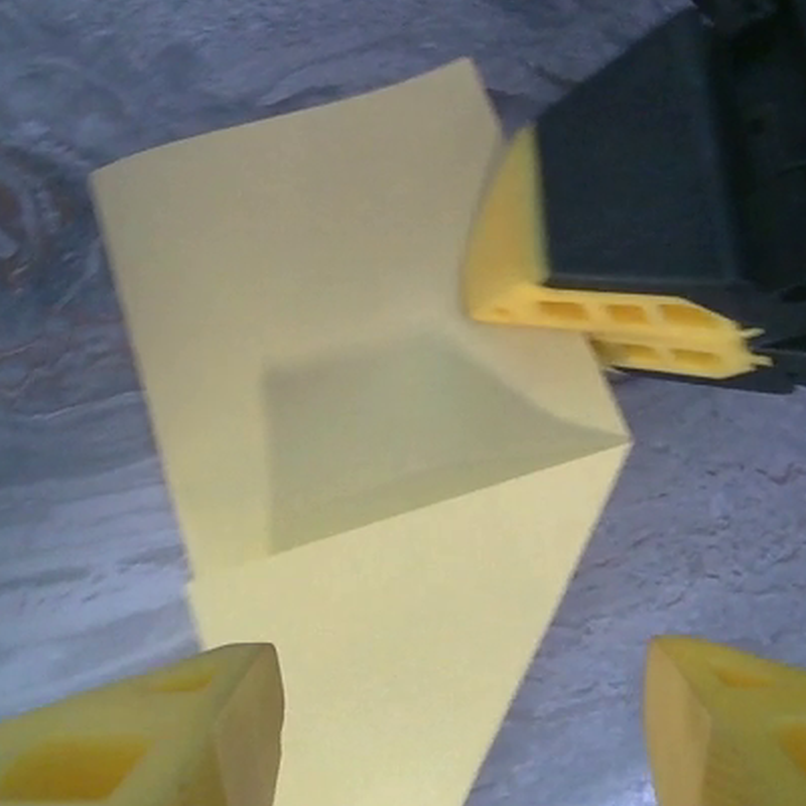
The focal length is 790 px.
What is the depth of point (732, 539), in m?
0.20
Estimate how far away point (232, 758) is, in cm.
7.6
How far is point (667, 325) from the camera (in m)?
0.15
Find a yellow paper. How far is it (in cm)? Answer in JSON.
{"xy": [389, 466], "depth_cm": 17.0}
